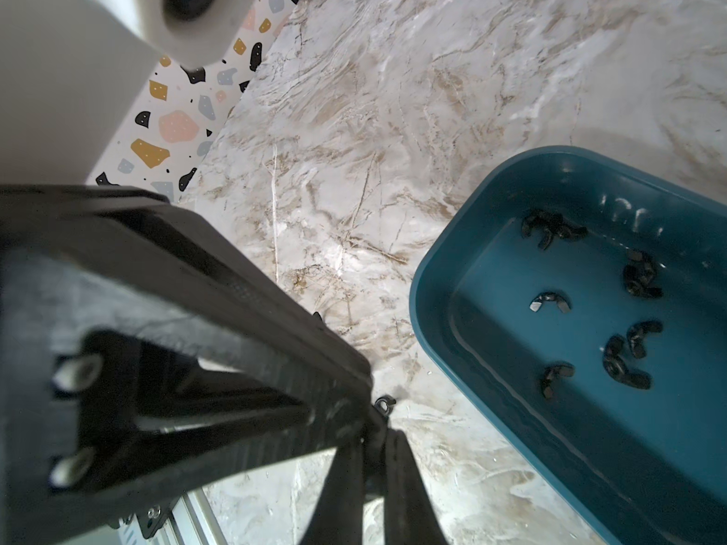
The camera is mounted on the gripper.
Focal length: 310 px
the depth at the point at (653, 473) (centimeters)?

18.8 centimeters

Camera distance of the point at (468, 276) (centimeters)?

27.1 centimeters

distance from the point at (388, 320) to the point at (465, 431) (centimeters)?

11.0 centimeters

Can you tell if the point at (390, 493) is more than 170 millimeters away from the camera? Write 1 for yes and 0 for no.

0

